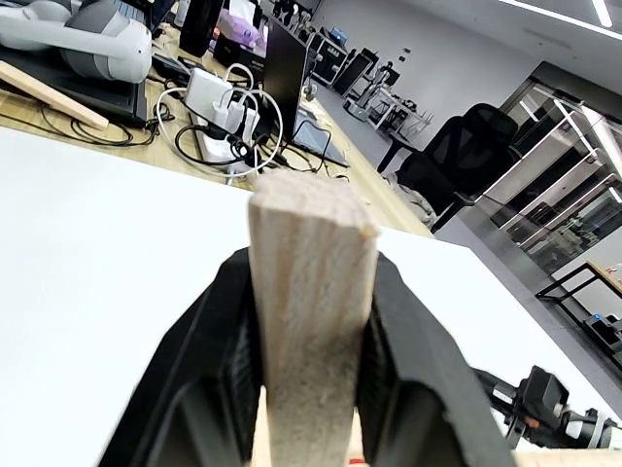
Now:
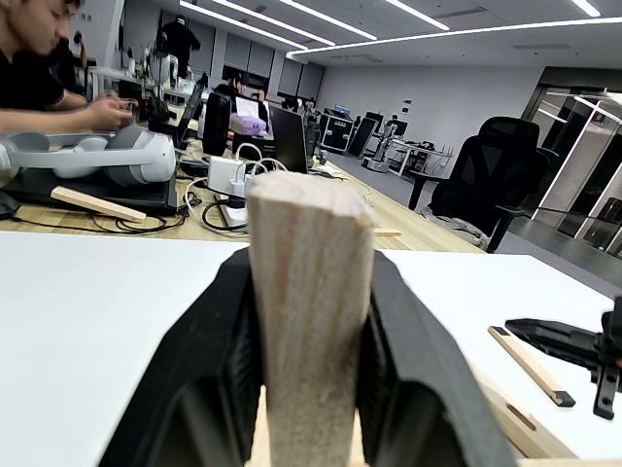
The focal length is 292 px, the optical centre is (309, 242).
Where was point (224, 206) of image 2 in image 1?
[200, 133]
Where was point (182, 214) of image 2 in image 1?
[151, 130]
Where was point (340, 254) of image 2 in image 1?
moved
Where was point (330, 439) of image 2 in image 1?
moved
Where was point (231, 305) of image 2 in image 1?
on the gripper
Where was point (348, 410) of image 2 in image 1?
on the gripper
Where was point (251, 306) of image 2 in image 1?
on the gripper
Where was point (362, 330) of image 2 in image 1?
on the gripper
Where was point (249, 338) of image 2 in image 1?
on the gripper
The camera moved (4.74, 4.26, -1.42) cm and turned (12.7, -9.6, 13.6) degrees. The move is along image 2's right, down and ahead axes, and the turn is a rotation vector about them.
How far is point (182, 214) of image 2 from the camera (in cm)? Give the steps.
Same point in image 1: (151, 130)
Lens distortion: small
With the camera's turn undone = (151, 130) rotated by (-12.7, 9.6, -13.6) degrees = (203, 234)
Parallax in x = 203 − 182 = 21 px
Pixels from centre = 203 − 309 = -106 px
Depth = (focal length × move right − pixels from centre × move ahead) / parallax = (292 × 4.74 − (-106) × (-1.42)) / 21 = (1384.08 − 150.52) / 21 = 1233.56 / 21 = 58.7 cm
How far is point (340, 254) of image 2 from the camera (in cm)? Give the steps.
Same point in image 1: it moved, so can't triangulate
Depth ≈ 5.8 cm
